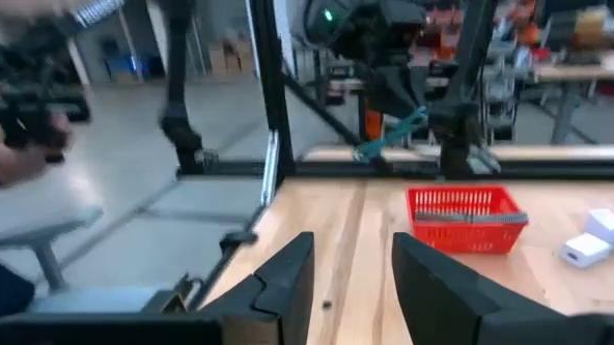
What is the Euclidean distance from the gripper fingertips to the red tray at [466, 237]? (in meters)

About 0.398 meters.

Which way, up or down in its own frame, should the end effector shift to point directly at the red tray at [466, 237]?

Down.

